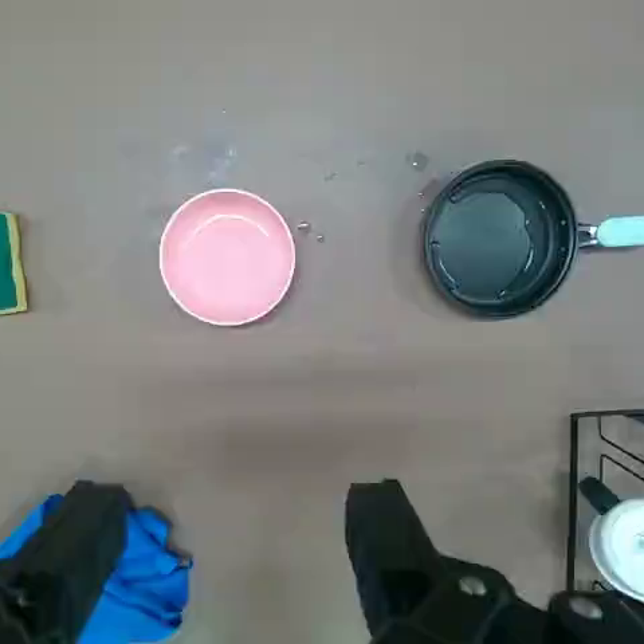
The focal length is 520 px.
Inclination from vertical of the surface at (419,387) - 90 degrees
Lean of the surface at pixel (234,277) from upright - 84 degrees
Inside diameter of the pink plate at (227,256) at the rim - 4.8 in
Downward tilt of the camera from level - 81 degrees
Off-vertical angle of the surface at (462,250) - 87 degrees
